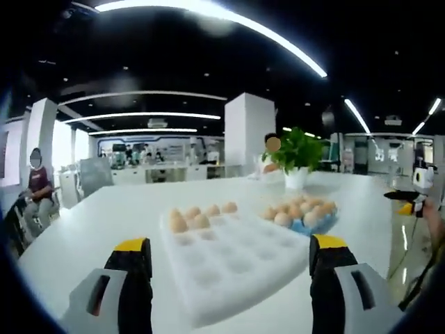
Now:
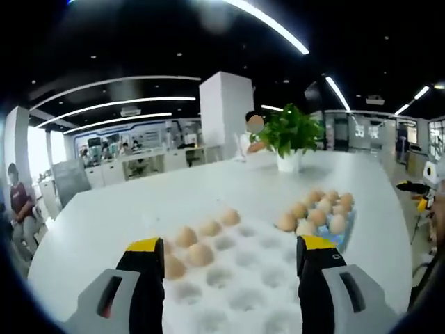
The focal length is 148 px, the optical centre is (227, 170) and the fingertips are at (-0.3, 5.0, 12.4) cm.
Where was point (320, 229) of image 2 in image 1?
[295, 221]
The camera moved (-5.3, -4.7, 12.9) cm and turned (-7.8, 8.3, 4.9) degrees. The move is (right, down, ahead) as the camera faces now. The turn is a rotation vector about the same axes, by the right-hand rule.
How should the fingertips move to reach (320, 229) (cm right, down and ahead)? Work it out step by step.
Match in image 1: (295, 221)
Lens distortion: too large to triangulate
Depth by eye ~ 21.9 cm
Right of the camera ~ 17.5 cm
Down from the camera ~ 11.0 cm
Offset = (right, down, depth) - fingertips = (17.5, 11.0, 21.9) - (-0.3, 5.0, 12.4) = (17.8, 6.0, 9.5) cm
Would the fingertips close on that exact spot? no
